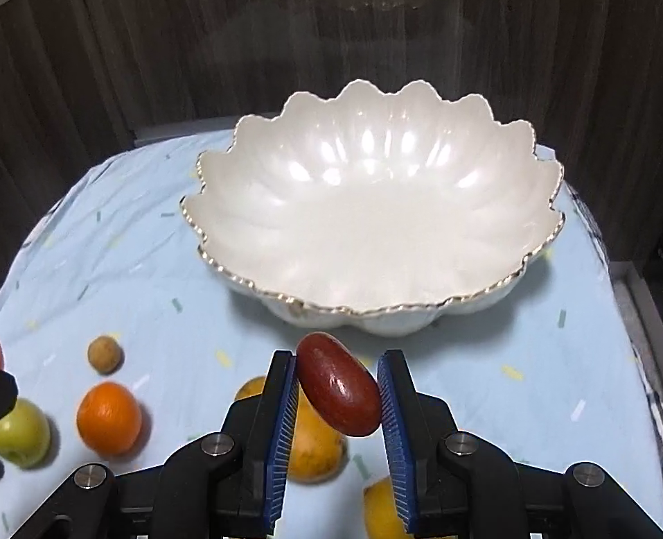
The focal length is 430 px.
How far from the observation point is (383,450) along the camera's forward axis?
0.229 m

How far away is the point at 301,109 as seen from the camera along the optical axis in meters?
0.396

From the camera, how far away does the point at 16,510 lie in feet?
0.658

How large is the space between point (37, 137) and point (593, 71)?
0.990m

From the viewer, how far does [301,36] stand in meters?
0.526

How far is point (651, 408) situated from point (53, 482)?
395 millimetres

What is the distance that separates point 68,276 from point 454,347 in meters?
0.342

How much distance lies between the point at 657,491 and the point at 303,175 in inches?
15.06

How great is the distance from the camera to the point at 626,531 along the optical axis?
4.7 centimetres

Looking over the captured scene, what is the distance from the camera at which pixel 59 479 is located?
221mm

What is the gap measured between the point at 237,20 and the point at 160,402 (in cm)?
50.1

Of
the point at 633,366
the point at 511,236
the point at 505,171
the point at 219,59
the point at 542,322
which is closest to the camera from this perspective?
the point at 633,366

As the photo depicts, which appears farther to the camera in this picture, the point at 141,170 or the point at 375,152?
the point at 141,170

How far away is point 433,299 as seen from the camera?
0.944ft

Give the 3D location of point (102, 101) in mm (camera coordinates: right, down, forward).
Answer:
(-392, -282, 615)

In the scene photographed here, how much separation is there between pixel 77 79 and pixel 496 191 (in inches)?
26.49

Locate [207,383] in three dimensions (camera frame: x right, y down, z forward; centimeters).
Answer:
(-8.3, 7.7, 27.2)

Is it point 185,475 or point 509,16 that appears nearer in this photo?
point 185,475

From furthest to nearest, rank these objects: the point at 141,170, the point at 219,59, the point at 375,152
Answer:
the point at 219,59
the point at 141,170
the point at 375,152

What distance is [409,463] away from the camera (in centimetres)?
7.1

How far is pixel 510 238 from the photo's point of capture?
11.75 inches

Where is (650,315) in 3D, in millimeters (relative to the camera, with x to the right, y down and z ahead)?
(662, 103, 707)

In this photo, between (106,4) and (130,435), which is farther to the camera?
(106,4)
